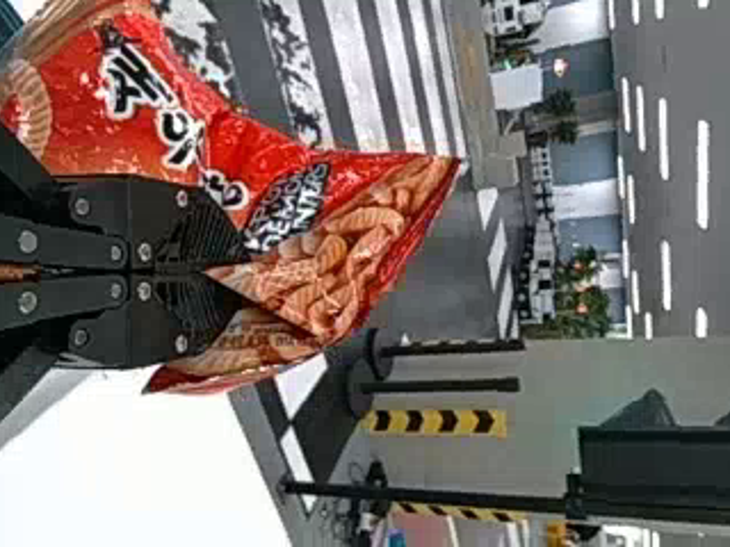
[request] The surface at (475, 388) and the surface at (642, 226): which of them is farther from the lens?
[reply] the surface at (642, 226)
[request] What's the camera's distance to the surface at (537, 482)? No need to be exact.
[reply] 255 centimeters
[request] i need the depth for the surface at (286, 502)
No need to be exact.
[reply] 214 centimeters
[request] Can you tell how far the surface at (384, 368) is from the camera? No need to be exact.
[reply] 307 centimeters
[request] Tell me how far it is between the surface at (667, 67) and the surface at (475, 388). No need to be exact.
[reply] 674 centimeters
